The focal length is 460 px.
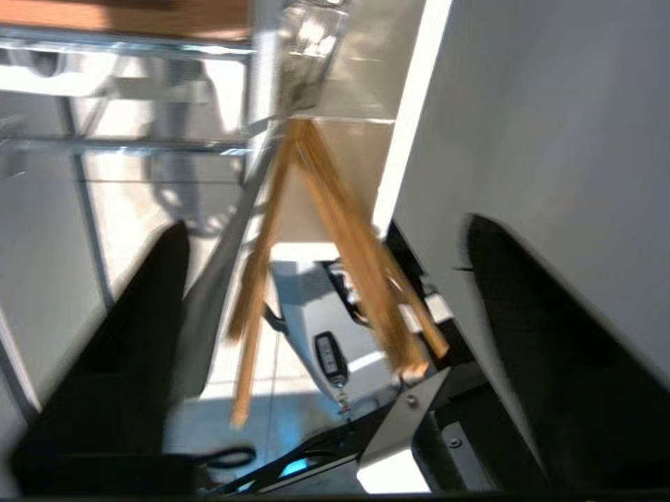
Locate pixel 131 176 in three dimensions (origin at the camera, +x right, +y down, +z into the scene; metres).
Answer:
(-0.399, -0.147, 0.857)

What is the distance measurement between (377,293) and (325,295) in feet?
1.72

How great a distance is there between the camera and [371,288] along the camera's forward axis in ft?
0.77

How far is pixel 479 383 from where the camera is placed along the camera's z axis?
1.353ft

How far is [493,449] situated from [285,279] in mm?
429

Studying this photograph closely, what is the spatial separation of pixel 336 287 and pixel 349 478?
0.38 metres

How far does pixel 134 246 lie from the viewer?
37.36 inches

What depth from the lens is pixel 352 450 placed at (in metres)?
0.41

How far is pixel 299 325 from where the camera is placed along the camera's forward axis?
0.79 meters

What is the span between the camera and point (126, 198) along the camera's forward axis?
2.891 ft

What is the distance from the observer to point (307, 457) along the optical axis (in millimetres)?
433

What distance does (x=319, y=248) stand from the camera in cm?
25.2

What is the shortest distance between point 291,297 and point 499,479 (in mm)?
445

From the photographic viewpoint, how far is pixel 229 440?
1.48 metres

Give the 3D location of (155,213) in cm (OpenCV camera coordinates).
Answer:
(-37.0, -7.7, 90.9)

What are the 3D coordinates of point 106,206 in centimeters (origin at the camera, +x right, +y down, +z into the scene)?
(-46.4, -9.0, 88.2)

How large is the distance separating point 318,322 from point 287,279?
0.337 feet

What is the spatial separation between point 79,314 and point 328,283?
0.43 metres
